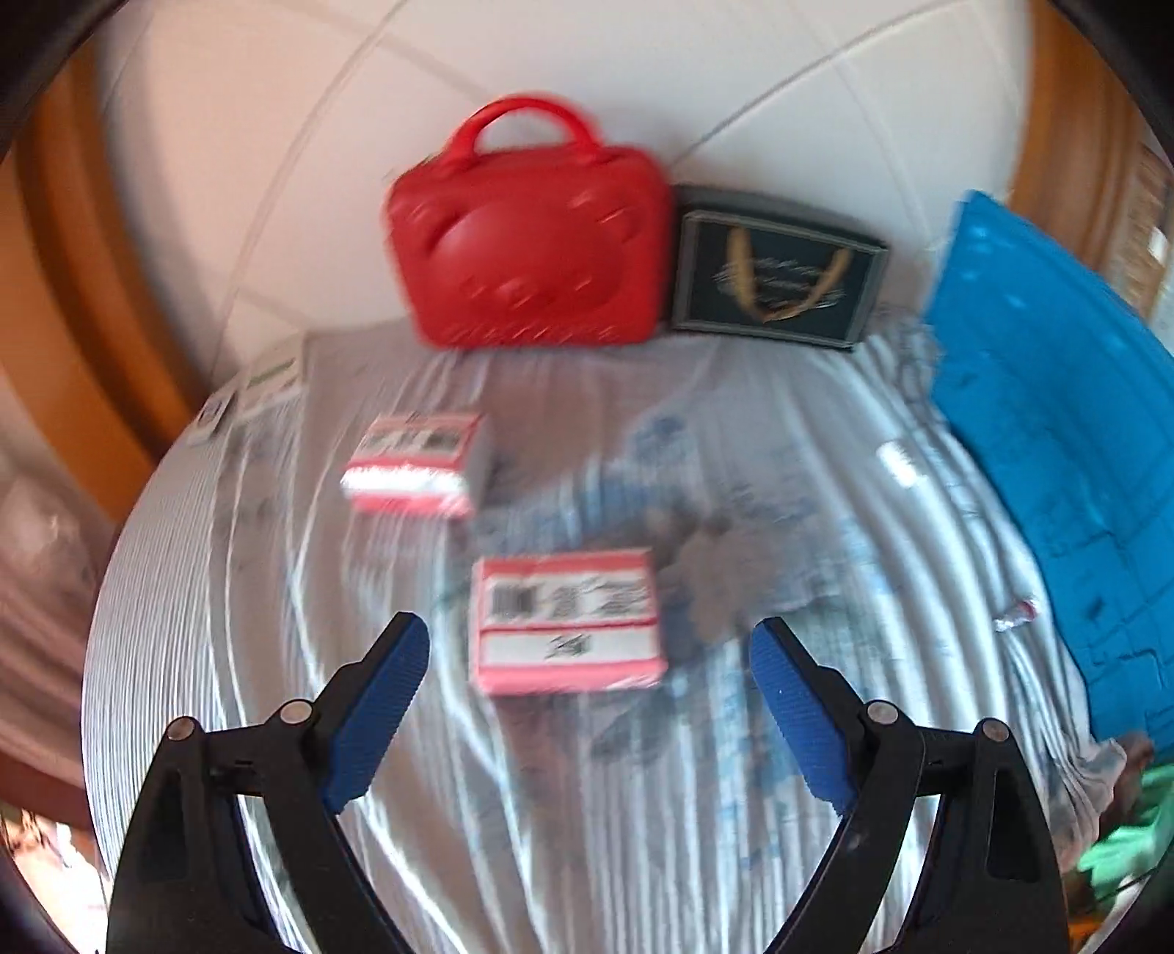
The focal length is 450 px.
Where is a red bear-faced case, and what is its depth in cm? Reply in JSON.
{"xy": [529, 243], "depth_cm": 37.8}
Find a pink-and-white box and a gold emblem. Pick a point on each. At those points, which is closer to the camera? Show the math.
Pink-and-white box: pixel (567, 621), depth ≈ 27.4 cm
Gold emblem: pixel (778, 272), depth ≈ 46.2 cm
Comparison: 27.4 < 46.2
Closer to the camera: pink-and-white box
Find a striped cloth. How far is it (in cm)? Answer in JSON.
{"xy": [734, 808], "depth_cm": 23.5}
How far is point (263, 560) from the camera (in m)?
0.347
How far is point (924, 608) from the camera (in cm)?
31.1
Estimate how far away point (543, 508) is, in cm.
38.9
